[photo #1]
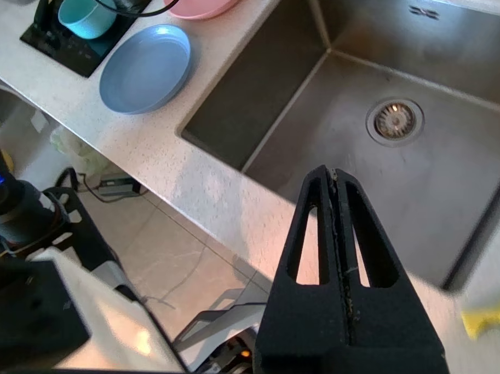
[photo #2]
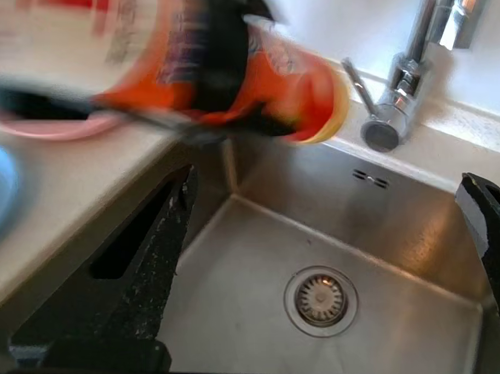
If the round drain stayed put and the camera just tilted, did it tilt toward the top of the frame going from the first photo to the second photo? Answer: yes
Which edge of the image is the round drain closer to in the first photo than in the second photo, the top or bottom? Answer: top
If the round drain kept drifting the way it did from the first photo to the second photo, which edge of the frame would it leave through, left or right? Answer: left
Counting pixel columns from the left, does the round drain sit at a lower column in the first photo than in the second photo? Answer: no
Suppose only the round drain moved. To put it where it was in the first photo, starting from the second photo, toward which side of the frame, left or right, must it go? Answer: right
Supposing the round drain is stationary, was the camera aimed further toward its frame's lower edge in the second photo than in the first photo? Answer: no
